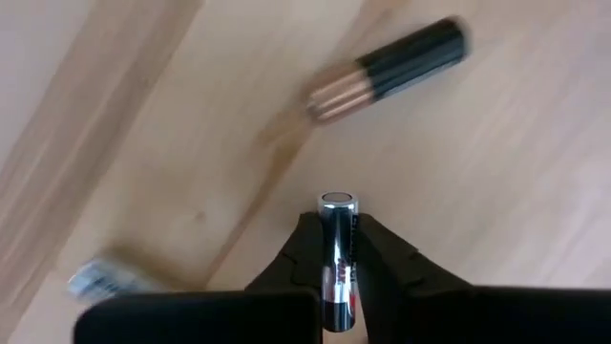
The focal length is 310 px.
[request] In the real world, how long is the black-and-copper battery located at column 357, row 82 in inches? Roughly is fine.
[reply] 2 inches.
[request] Estimate depth: the black-and-copper battery located at column 357, row 82. In inches, please. Roughly is fine.
[reply] 3 inches.
[request] Am I right that the black-and-copper battery located at column 357, row 82 is wider than 0.98 inches?
[reply] No.
